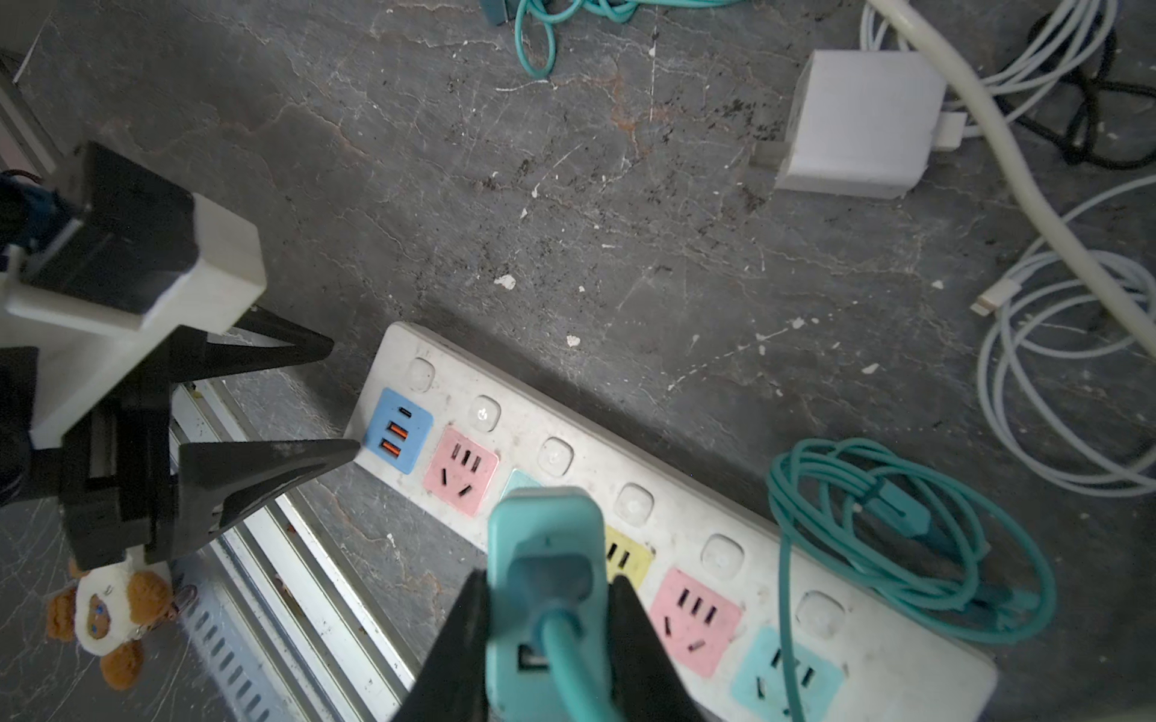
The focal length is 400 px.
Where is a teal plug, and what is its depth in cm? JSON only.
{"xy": [548, 655], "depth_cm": 6.8}
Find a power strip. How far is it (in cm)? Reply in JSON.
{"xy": [881, 668], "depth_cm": 16.0}
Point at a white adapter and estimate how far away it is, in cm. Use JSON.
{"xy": [869, 98], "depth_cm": 16.8}
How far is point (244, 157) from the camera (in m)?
0.293
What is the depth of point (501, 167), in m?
0.242
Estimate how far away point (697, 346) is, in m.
0.211
